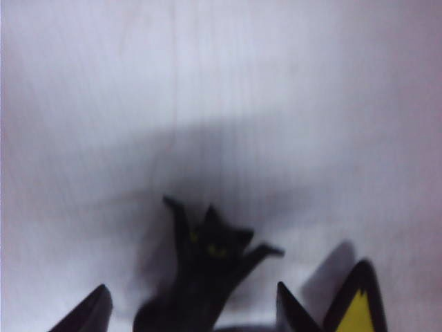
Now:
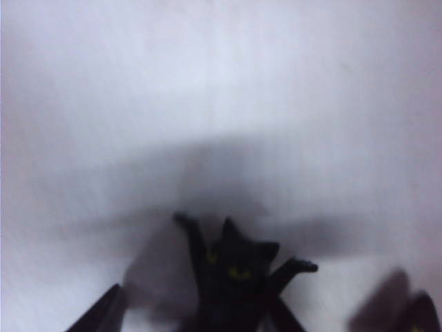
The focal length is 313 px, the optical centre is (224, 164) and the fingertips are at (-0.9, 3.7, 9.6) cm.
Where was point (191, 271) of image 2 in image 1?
[174, 249]
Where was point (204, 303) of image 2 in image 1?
[182, 277]
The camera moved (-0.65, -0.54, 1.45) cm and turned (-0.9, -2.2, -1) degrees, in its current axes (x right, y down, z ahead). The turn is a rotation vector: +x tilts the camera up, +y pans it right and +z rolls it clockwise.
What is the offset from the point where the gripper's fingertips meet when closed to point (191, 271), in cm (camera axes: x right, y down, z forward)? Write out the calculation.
Match in image 1: (174, 249)
Lens distortion: small
Corrected for the turn = (174, 249) rotated by (0.9, 2.2, 1) degrees = (185, 243)
Disparity in y = 243 - 271 = -28 px
Pixels from centre = 243 - 164 = 79 px
Depth = (focal length * move down - pixels from centre * move ahead) / disparity = (313 * (-0.54) - 79 * 1.45) / (-28) = (-169.02 - 114.55) / (-28) = -283.57 / (-28) = 10.1 cm
Right of the camera = (x - centre x) * depth / focal length = (191 - 224) * 10.1 / 313 = -1.1 cm
Down from the camera = (y - centre y) * depth / focal length = (271 - 164) * 10.1 / 313 = 3.5 cm
Offset = (right, down, depth) - fingertips = (-1.1, 3.5, 10.1) - (-0.9, 3.7, 9.6) = (-0.2, -0.2, 0.5) cm
Between the fingers? maybe
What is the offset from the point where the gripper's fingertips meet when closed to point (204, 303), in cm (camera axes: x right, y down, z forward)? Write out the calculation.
Match in image 1: (182, 277)
Lens distortion: small
Corrected for the turn = (182, 277) rotated by (0.9, 2.2, 1) degrees = (192, 270)
Disparity in y = 270 - 303 = -33 px
Pixels from centre = 270 - 164 = 106 px
Depth = (focal length * move down - pixels from centre * move ahead) / disparity = (313 * (-0.54) - 106 * 1.45) / (-33) = (-169.02 - 153.7) / (-33) = -322.72 / (-33) = 9.8 cm
Right of the camera = (x - centre x) * depth / focal length = (204 - 224) * 9.8 / 313 = -0.6 cm
Down from the camera = (y - centre y) * depth / focal length = (303 - 164) * 9.8 / 313 = 4.4 cm
Offset = (right, down, depth) - fingertips = (-0.6, 4.4, 9.8) - (-0.9, 3.7, 9.6) = (0.3, 0.7, 0.2) cm
Between the fingers? yes
